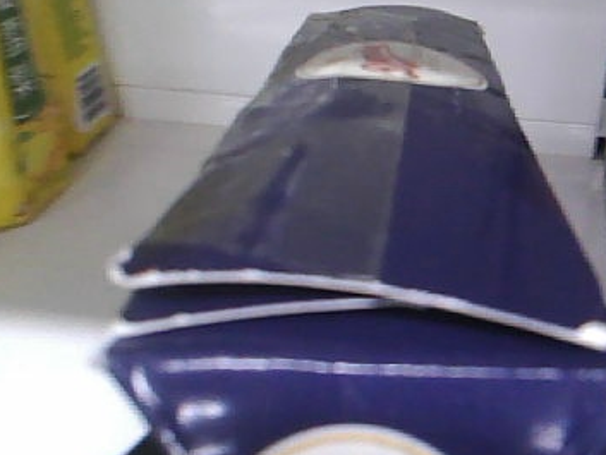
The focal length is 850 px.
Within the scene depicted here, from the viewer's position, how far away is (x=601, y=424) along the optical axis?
0.224ft

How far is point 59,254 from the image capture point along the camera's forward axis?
37.7cm

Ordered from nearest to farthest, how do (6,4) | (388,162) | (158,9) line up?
(388,162) < (6,4) < (158,9)

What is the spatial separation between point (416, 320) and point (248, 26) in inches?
15.32

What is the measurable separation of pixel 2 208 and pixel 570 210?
10.01 inches

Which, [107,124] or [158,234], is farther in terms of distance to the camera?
[107,124]

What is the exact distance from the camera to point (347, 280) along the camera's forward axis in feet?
0.234

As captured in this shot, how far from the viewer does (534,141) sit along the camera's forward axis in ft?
1.413

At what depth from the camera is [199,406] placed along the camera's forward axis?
6.7 centimetres

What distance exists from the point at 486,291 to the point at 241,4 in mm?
387

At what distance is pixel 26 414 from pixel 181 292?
0.794 feet

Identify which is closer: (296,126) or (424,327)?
(424,327)

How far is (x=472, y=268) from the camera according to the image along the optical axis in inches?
2.92

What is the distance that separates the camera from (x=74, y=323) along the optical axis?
13.26 inches

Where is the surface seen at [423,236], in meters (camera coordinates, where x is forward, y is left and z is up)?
(0.079, -0.011, -0.001)

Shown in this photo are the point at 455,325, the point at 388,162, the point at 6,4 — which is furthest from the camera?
the point at 6,4

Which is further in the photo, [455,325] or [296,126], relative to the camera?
[296,126]

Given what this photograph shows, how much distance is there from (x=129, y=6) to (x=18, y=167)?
11.7 centimetres

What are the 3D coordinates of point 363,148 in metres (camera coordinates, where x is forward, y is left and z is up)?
(0.097, -0.007, 0.009)

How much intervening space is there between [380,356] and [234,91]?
408 mm

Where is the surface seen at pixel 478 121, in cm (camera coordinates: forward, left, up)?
(10.9, -2.3, 1.4)

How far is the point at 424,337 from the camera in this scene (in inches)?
2.69

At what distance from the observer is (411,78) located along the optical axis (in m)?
0.121
